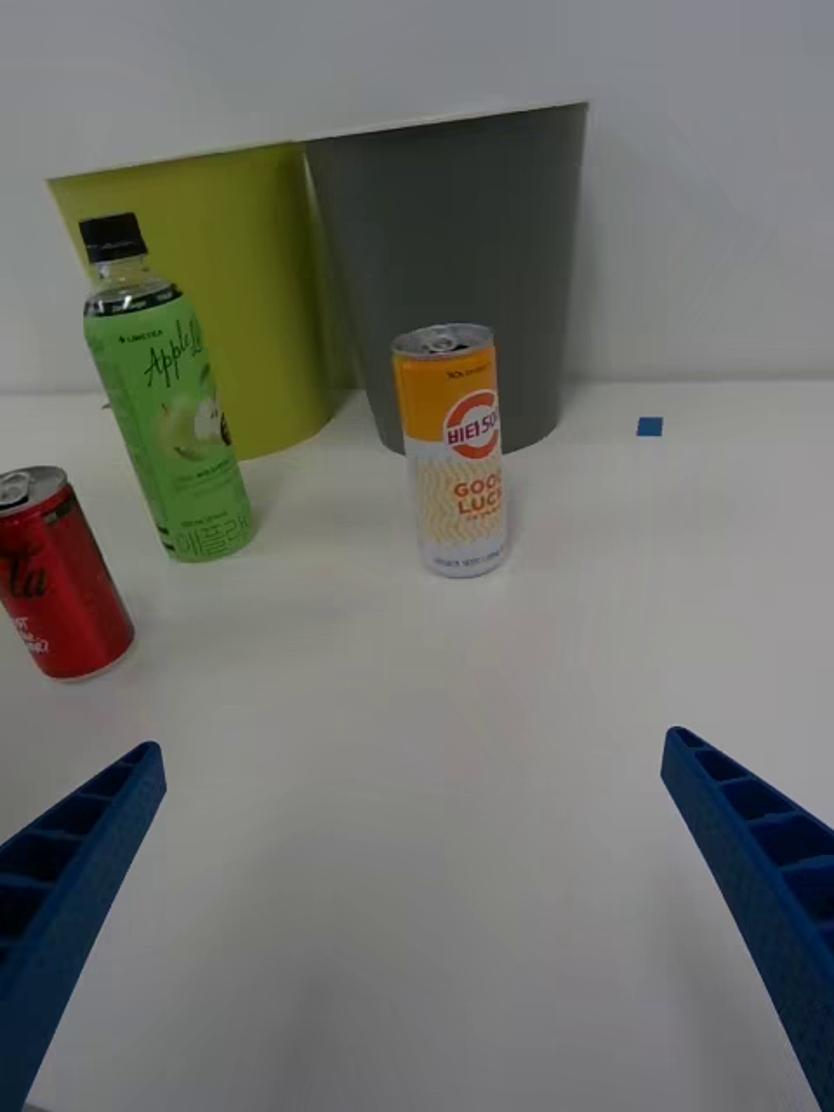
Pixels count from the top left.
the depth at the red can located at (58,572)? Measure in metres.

0.331 m

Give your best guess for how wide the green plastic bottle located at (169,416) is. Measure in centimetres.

6.1 cm

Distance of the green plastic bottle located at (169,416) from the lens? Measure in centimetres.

39.6 cm

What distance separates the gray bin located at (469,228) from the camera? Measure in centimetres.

43.0 cm

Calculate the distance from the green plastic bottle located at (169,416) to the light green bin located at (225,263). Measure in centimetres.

16.6 cm

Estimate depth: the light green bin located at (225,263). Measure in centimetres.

49.5 cm

